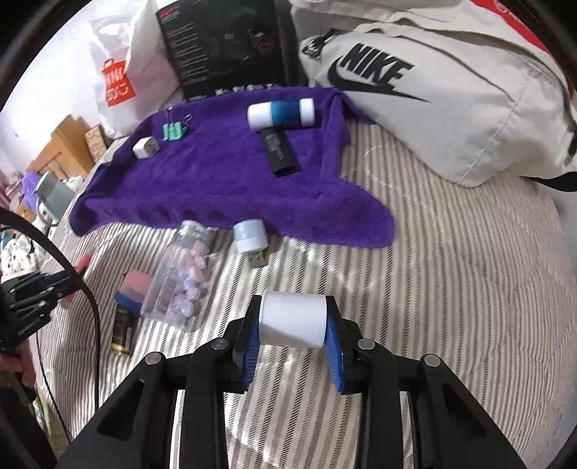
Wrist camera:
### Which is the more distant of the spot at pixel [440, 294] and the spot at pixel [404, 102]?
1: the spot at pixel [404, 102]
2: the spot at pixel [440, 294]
1

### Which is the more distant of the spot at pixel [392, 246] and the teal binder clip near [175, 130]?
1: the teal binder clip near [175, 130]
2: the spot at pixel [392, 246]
1

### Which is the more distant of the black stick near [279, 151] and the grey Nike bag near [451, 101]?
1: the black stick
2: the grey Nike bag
1

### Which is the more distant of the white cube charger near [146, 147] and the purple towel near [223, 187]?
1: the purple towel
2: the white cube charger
2

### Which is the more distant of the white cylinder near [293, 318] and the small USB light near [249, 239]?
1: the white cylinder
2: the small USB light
2

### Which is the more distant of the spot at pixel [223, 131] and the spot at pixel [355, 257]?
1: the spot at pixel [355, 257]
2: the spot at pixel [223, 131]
2

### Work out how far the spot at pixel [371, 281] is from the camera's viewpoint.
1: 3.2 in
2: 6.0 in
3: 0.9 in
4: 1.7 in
2

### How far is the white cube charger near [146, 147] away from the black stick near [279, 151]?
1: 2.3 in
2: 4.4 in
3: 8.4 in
3

